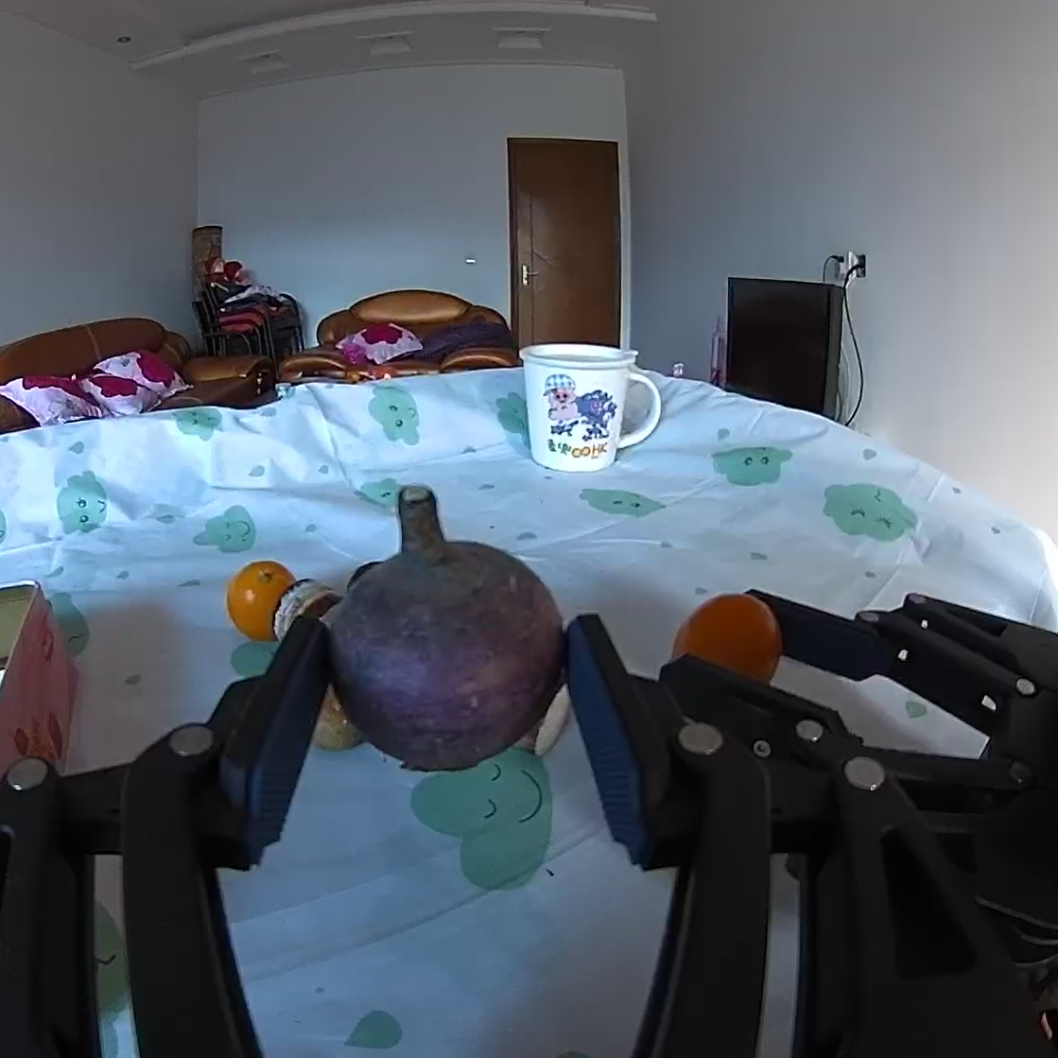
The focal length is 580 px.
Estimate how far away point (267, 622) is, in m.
0.242
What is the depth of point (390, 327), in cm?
377.0
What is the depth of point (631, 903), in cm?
12.6
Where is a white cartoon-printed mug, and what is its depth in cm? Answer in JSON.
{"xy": [575, 384], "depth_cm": 44.7}
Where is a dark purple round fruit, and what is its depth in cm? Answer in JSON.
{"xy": [449, 635], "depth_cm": 9.9}
